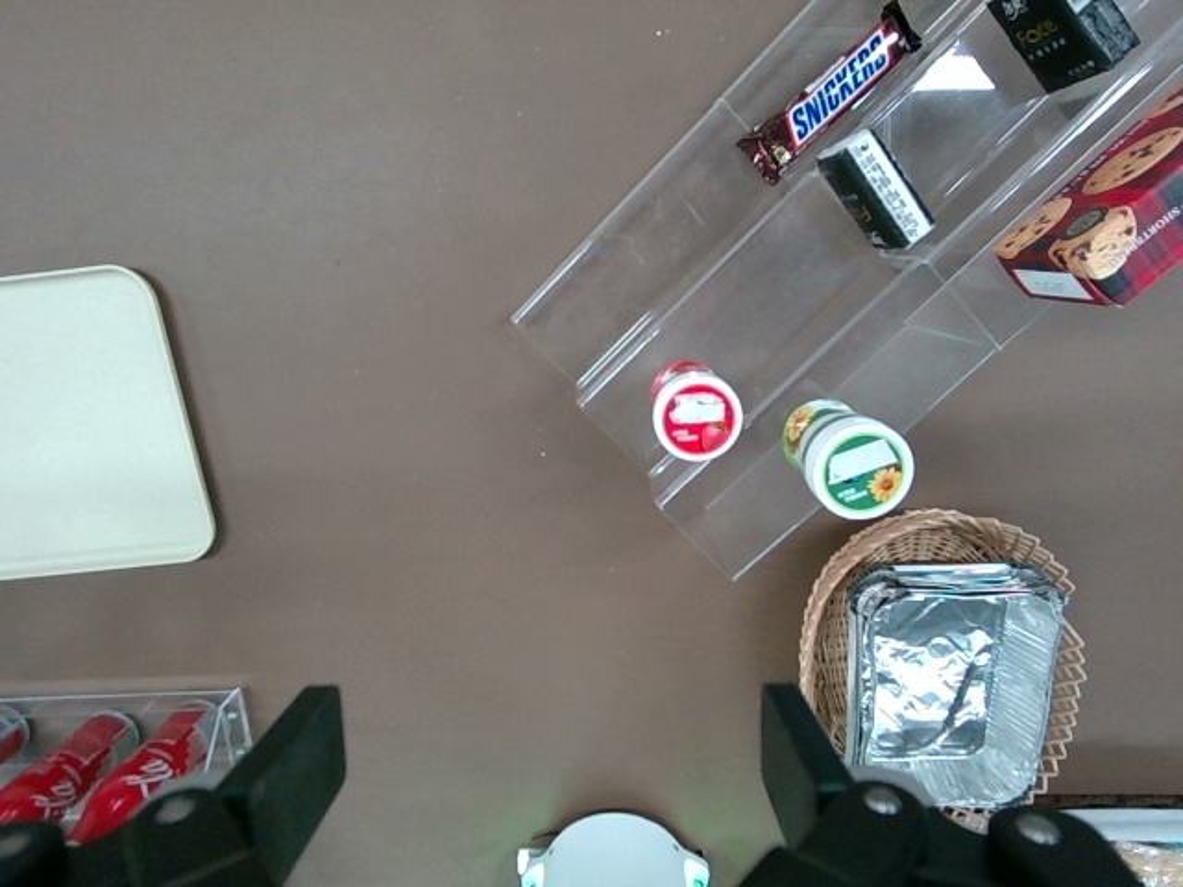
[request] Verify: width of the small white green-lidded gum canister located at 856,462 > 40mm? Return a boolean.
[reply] true
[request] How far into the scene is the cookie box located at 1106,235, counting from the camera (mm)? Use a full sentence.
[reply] The camera sees the cookie box located at 1106,235 at a depth of 352mm.
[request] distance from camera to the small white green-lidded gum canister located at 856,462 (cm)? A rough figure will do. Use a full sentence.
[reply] The range from the camera to the small white green-lidded gum canister located at 856,462 is 38cm.
